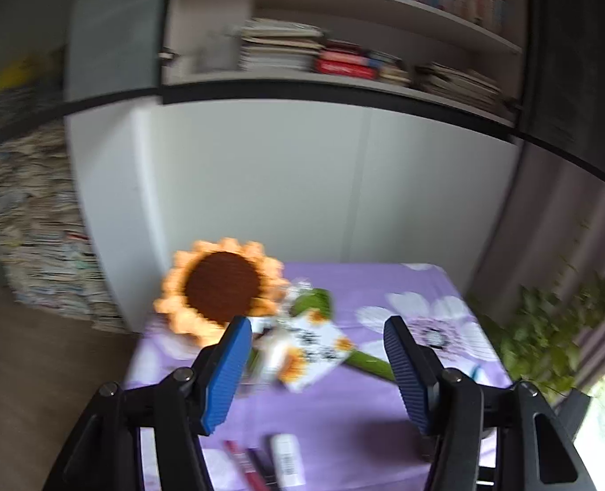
In this image, the depth of the spot at pixel [218, 139] is roughly 23.5 in.
In this image, the depth of the spot at pixel [429, 145] is roughly 25.0 in.
In this image, the depth of the spot at pixel [293, 30] is roughly 20.0 in.
In this image, the depth of the spot at pixel [174, 419] is roughly 2.3 in.
In this image, the depth of the spot at pixel [475, 337] is roughly 15.6 in.
In this image, the depth of the spot at pixel [220, 295] is roughly 14.7 in.
